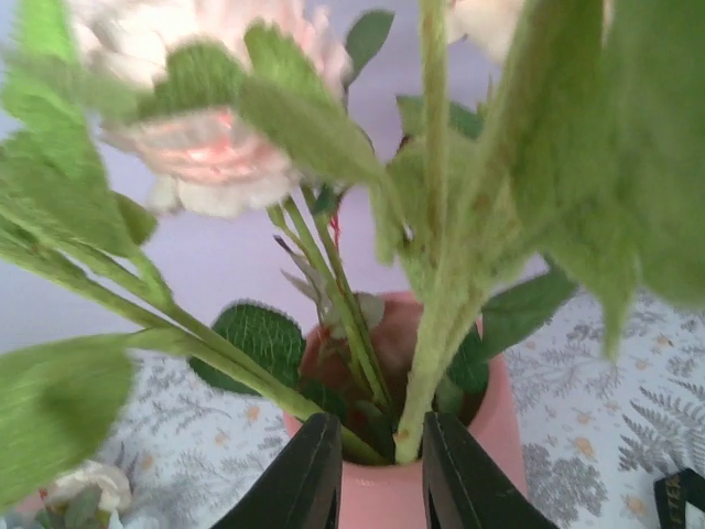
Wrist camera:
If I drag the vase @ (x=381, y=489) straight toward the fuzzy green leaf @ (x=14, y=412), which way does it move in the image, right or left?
Left
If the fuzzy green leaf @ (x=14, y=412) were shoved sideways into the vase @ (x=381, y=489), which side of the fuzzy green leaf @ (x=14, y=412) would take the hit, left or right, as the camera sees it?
Right
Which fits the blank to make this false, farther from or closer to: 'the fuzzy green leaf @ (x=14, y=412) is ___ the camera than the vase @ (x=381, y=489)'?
Farther from
